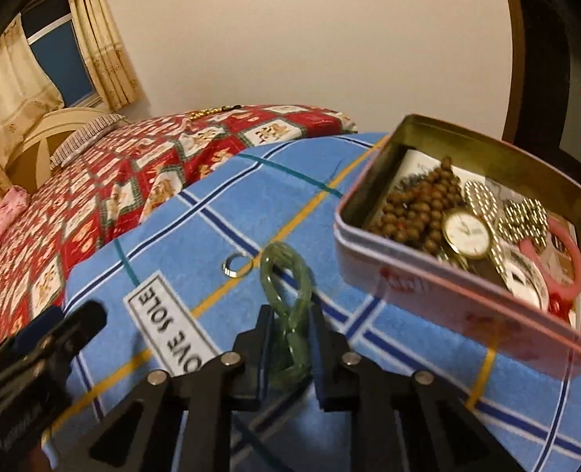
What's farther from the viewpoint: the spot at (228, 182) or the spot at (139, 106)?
the spot at (139, 106)

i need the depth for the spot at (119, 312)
0.130 meters

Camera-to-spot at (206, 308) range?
0.136 meters

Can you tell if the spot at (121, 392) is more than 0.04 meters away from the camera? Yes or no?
yes

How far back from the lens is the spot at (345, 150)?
0.214 meters

